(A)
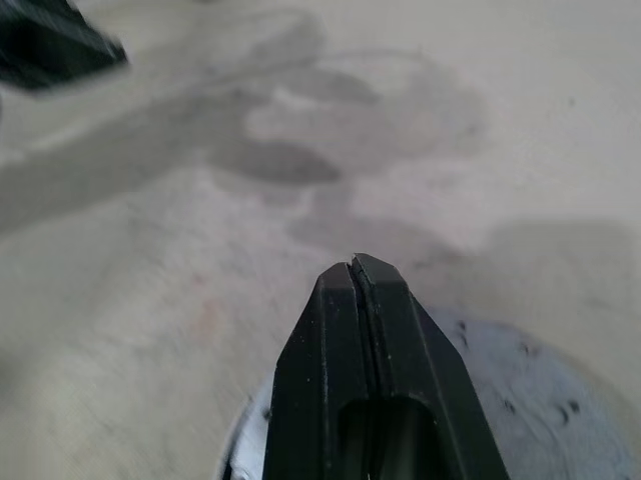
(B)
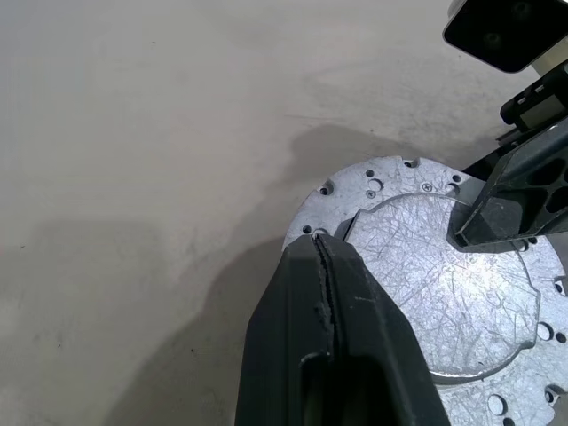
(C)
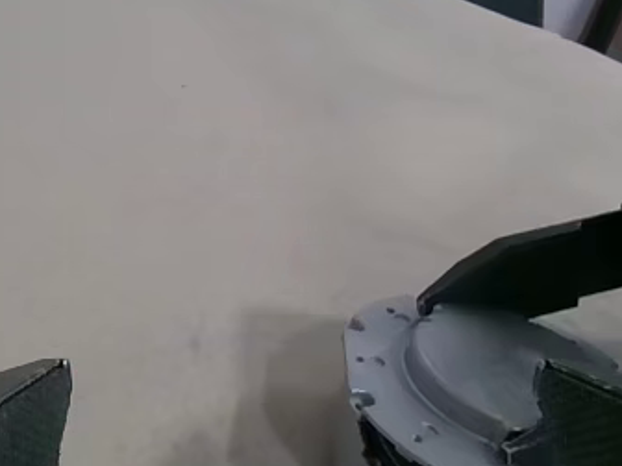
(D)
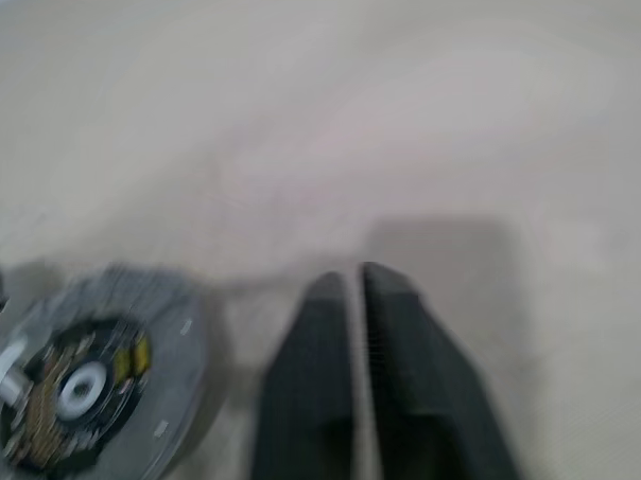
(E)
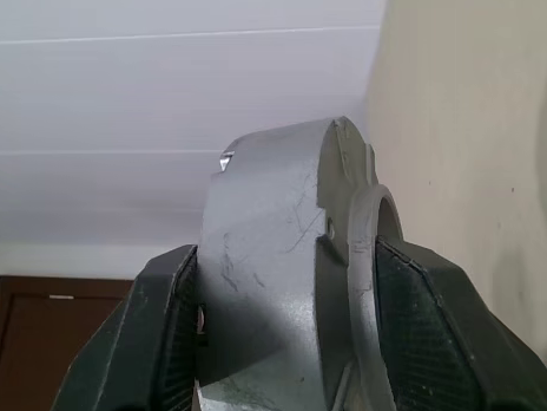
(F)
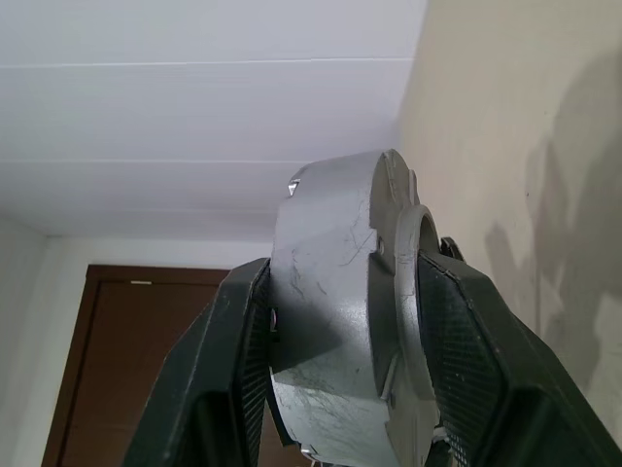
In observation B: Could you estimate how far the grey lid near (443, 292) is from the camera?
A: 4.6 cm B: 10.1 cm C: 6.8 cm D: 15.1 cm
B
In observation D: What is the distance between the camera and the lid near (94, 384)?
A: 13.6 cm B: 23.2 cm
A
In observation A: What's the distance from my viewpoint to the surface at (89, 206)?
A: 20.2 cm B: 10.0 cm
A
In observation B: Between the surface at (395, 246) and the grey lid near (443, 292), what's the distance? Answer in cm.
1.9 cm
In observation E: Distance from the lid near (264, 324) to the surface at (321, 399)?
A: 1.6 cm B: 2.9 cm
A
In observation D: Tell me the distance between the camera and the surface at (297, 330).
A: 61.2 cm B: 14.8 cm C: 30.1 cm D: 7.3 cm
D
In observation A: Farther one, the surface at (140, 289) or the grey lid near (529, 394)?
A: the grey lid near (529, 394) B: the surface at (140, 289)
B
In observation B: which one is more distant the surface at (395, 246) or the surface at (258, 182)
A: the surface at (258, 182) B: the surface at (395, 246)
A
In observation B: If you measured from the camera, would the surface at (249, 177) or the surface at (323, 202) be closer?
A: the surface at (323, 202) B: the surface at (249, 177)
A
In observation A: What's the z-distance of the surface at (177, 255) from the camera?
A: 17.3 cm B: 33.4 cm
A
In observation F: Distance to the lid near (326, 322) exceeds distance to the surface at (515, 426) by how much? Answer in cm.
2.3 cm
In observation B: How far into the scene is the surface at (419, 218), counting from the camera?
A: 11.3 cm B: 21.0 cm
A
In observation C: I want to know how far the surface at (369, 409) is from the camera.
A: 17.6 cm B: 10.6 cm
A
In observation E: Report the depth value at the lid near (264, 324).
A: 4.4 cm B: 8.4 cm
B
